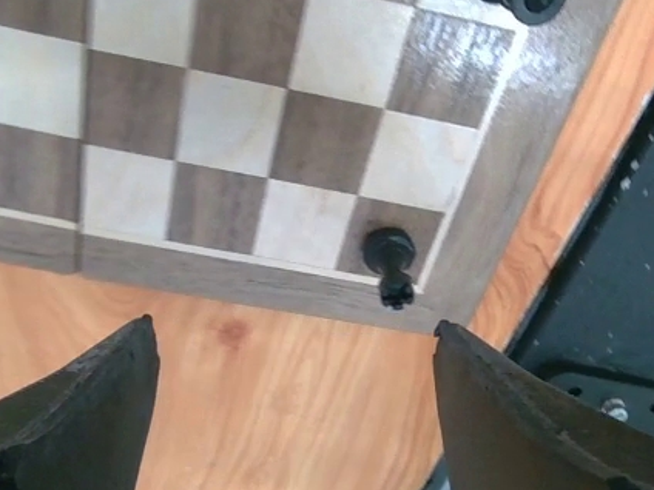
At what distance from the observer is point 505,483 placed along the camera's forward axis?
10.0cm

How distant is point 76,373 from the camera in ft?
0.343

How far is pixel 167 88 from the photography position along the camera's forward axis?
0.196 metres

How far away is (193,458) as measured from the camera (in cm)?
32.8

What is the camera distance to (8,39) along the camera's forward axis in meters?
0.187

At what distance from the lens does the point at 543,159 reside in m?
0.214

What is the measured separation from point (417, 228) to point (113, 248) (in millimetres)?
104

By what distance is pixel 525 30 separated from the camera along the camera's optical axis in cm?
19.0

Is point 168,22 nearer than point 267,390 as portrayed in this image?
Yes

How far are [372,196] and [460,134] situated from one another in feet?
0.111

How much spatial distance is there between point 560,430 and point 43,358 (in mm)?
257

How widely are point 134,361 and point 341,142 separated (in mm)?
107

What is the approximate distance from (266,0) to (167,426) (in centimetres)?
21.2

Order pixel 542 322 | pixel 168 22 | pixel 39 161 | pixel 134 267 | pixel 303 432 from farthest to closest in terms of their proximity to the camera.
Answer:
1. pixel 303 432
2. pixel 542 322
3. pixel 134 267
4. pixel 39 161
5. pixel 168 22

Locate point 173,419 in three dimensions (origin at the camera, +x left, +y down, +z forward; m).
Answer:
(0.073, 0.083, 0.313)

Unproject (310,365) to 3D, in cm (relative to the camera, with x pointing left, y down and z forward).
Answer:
(0.8, 5.4, 29.5)

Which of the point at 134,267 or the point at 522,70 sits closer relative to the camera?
the point at 522,70

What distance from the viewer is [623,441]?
0.084 m

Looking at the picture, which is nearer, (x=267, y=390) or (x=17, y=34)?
(x=17, y=34)

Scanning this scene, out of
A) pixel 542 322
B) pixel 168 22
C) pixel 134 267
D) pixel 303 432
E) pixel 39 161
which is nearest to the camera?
pixel 168 22

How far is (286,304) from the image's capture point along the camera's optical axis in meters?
0.243

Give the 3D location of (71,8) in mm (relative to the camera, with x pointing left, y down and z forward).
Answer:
(71, -66, 183)
